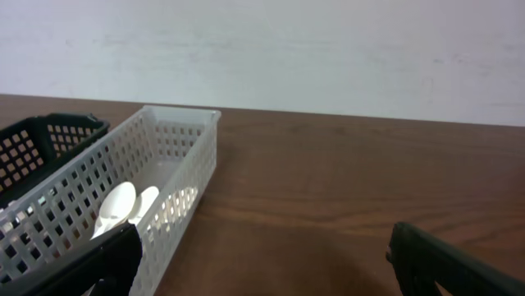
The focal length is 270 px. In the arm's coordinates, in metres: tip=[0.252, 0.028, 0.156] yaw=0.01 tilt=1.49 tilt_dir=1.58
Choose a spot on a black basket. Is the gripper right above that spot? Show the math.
Black basket: pixel (41, 144)
Spot straight below the gripper: below the picture
Error right in the picture ≈ -0.312 m
Error up in the picture ≈ 0.259 m
Picture right, in the arm's axes = (cos(yaw), sin(yaw)) = (cos(0.01), sin(0.01)) = (1.000, 0.010)
Picture up, in the arm's axes = (-sin(yaw), cos(yaw)) = (-0.010, 1.000)
Move = error right × picture right + error up × picture up = -0.312 × (1.000, 0.010) + 0.259 × (-0.010, 1.000) = (-0.315, 0.256) m
Goal = tip + move = (0.252, 0.028) + (-0.315, 0.256) = (-0.063, 0.284) m
Distance to move = √((-0.315)² + 0.256²) = 0.406 m
Lined up (within 0.02 m)? 0.406 ≥ 0.02, so no
